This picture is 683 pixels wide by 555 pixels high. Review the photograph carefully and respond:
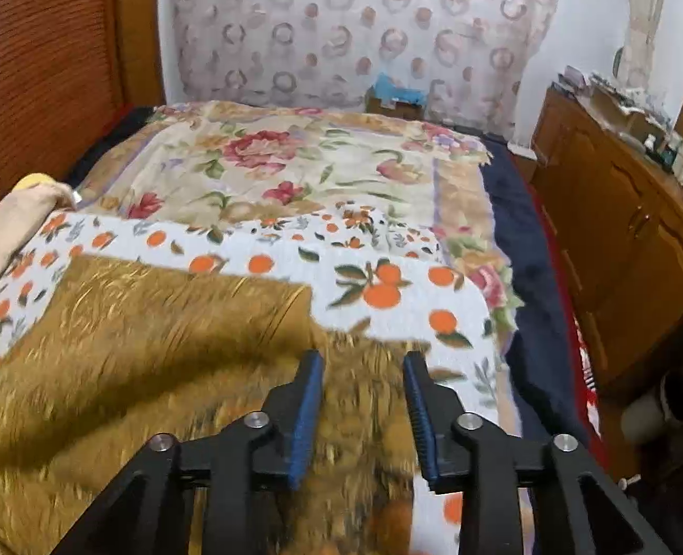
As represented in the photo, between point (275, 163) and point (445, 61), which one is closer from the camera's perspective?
point (275, 163)

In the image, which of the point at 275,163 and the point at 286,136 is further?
the point at 286,136

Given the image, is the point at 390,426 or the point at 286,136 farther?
the point at 286,136

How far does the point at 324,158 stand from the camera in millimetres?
947

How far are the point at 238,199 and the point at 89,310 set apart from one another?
24.56 inches

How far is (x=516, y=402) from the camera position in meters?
0.45

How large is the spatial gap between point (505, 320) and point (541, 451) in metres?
0.56

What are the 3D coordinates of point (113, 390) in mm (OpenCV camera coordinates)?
(-121, 59, 132)

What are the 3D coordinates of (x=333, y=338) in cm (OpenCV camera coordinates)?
(-0.5, 3.5, 18.6)

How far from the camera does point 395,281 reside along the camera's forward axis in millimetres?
250

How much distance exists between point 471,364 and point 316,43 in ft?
6.40

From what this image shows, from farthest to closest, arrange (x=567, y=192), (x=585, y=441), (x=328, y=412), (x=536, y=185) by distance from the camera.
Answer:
(x=536, y=185)
(x=567, y=192)
(x=585, y=441)
(x=328, y=412)

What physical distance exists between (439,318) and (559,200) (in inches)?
64.80

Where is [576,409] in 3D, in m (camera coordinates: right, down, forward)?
(0.401, 0.230, 0.414)

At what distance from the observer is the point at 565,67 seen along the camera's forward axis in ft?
4.19

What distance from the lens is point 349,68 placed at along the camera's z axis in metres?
1.62

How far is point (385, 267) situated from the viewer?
26.0 centimetres

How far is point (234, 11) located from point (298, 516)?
7.268 ft

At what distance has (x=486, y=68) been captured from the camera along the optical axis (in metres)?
1.42

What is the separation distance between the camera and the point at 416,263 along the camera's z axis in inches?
10.39

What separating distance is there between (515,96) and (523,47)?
327 mm

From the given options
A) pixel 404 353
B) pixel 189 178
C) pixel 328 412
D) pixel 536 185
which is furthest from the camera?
pixel 536 185

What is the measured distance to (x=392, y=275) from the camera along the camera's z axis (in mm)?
255
